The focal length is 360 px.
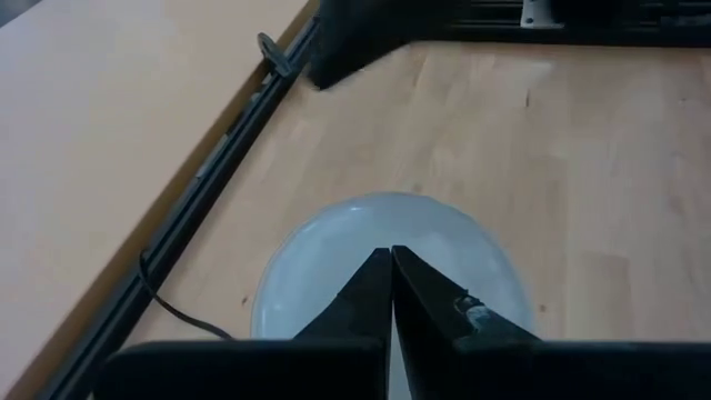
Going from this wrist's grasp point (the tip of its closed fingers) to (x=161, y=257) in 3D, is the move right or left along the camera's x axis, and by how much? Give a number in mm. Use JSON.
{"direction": "left", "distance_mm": 188}

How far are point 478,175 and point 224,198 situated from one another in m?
0.257

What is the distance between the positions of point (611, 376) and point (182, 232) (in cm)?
36.3

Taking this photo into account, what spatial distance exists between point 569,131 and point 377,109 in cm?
20.0

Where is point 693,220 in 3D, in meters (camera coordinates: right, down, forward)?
(0.268, 0.014, 0.283)

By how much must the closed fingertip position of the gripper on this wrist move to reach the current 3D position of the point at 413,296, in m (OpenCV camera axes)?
(0.002, 0.001, -0.032)

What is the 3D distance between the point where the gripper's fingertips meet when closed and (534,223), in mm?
241

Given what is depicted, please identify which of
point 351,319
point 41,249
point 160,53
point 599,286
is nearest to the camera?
point 351,319

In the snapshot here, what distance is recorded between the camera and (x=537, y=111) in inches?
14.71

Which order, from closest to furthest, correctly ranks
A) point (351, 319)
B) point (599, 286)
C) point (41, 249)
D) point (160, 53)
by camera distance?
1. point (351, 319)
2. point (599, 286)
3. point (41, 249)
4. point (160, 53)

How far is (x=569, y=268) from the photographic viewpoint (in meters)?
0.278

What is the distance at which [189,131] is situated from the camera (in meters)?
0.432

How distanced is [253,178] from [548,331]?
0.304 meters

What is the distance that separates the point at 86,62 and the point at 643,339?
77.9 centimetres

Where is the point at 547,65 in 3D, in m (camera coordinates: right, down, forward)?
(0.218, -0.159, 0.411)

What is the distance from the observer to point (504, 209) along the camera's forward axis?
31.8 cm

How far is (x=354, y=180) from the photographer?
361 mm

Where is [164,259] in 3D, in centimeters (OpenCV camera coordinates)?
(-17.6, 5.1, 32.7)

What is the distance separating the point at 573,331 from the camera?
0.825ft

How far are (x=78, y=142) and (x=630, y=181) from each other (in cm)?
62.5

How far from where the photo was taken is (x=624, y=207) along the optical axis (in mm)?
299

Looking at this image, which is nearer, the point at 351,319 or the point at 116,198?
the point at 351,319

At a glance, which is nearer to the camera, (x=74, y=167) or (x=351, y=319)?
(x=351, y=319)

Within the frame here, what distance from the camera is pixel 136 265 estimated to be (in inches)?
12.63

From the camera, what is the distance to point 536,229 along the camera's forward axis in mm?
302

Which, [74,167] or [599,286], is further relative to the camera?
[74,167]

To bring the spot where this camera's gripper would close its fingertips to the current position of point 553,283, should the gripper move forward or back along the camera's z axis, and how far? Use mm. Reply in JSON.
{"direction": "forward", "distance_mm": 164}
